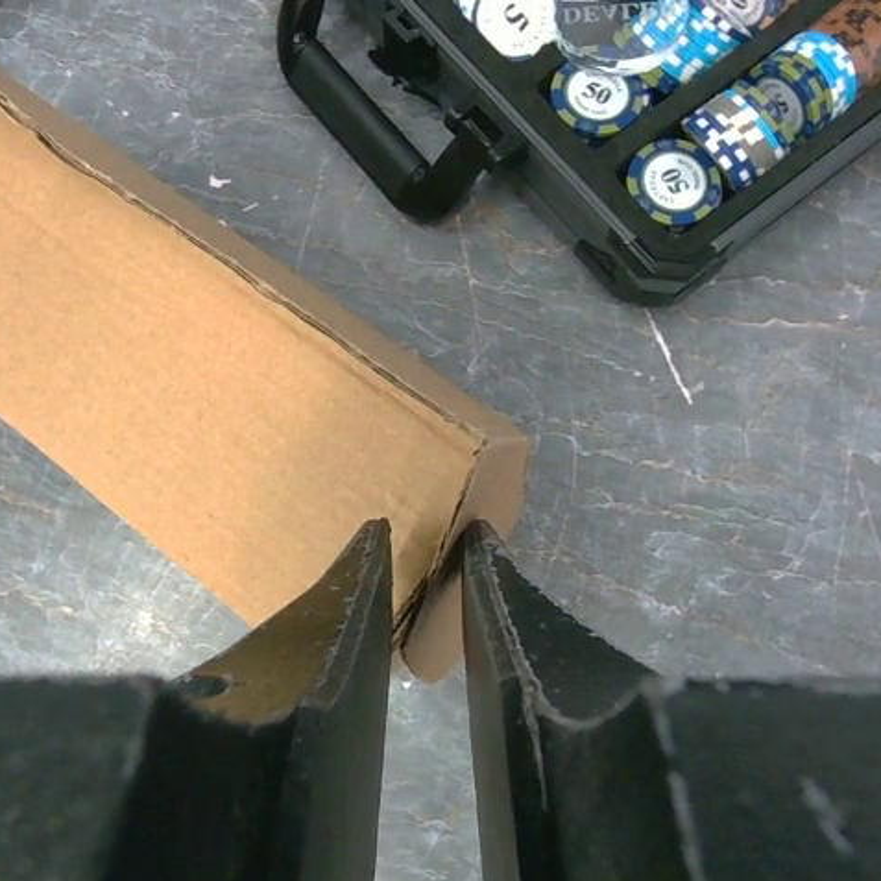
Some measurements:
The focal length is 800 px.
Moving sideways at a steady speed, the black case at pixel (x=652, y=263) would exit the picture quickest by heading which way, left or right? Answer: right
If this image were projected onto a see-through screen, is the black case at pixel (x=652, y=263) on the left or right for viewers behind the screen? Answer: left
